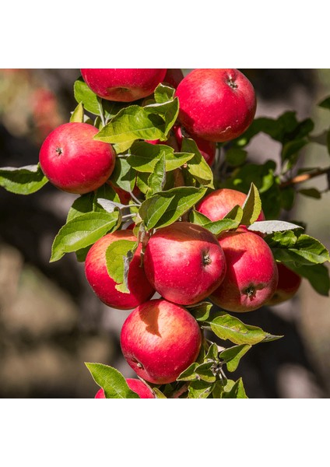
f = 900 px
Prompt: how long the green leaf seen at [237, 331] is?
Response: about 6 centimeters

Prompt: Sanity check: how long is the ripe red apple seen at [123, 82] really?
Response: about 7 centimeters

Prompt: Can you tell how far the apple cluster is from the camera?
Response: about 74 centimeters

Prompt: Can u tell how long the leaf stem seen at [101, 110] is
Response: about 3 centimeters

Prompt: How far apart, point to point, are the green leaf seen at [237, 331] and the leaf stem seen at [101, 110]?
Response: about 25 centimeters

